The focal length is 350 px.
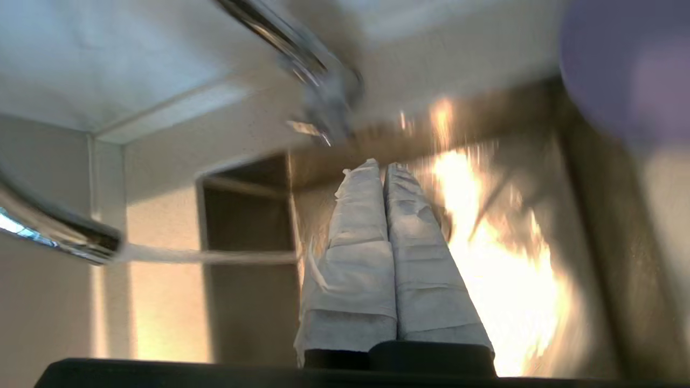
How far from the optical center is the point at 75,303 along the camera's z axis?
50.5cm

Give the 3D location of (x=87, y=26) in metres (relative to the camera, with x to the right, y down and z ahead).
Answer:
(-0.256, -0.167, 0.342)

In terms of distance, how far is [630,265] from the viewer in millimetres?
344

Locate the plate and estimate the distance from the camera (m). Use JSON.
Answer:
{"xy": [625, 64], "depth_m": 0.292}

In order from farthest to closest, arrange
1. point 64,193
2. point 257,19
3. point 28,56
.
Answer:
1. point 64,193
2. point 28,56
3. point 257,19

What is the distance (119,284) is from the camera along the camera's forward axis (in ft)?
1.769

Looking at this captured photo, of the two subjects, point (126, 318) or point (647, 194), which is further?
point (126, 318)

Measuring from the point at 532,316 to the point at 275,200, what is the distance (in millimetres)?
443

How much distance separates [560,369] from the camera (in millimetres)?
456

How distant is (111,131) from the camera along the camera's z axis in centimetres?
55.6

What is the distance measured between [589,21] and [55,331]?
725 millimetres

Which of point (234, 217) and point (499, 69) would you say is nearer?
point (499, 69)

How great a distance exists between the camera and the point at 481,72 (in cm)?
35.6

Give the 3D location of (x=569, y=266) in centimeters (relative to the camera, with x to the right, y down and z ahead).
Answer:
(30.2, 9.7, 46.1)

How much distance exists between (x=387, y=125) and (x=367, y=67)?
0.074 metres

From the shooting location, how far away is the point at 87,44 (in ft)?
1.204

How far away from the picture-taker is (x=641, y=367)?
36.3cm

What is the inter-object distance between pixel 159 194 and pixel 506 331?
0.564 m
